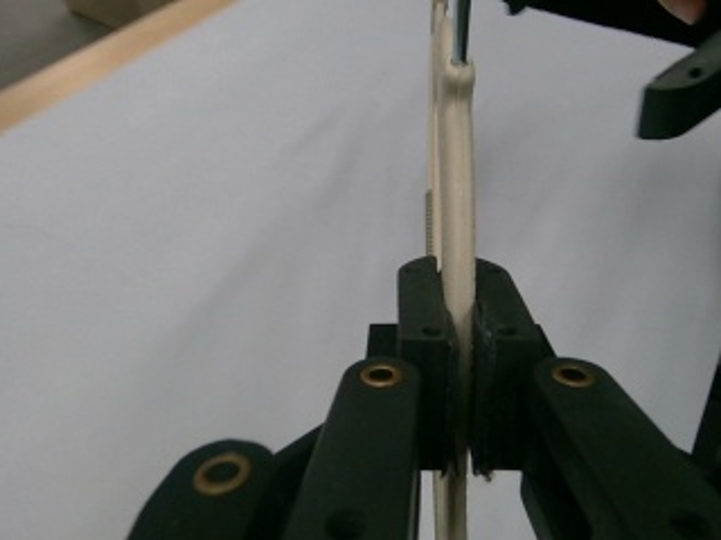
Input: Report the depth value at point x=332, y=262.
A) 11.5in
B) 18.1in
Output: A
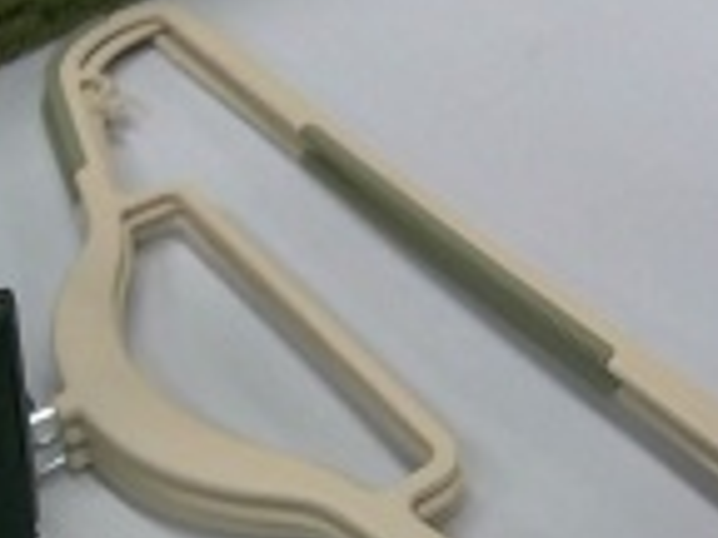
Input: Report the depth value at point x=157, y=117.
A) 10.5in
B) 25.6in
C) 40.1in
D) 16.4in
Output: D
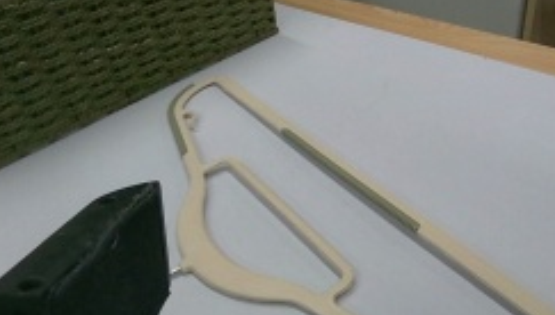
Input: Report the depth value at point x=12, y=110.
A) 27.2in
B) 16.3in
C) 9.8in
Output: B
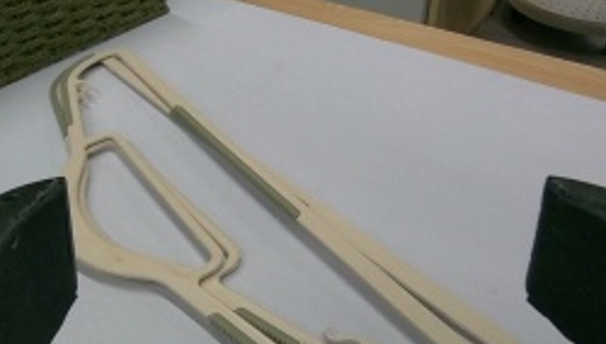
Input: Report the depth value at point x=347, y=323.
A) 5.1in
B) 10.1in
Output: B
